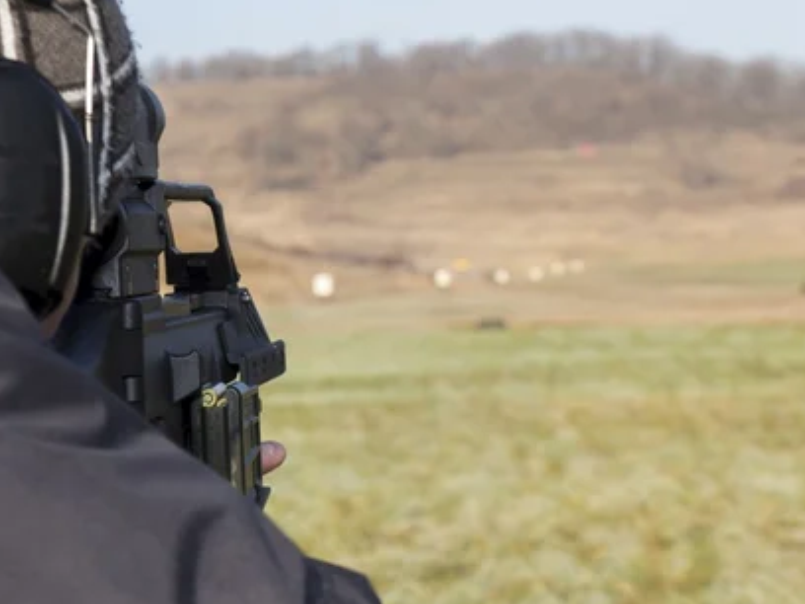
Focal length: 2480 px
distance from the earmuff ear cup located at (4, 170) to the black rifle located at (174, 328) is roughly 43.9 cm
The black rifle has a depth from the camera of 140.8 cm.
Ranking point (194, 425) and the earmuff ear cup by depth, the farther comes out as point (194, 425).
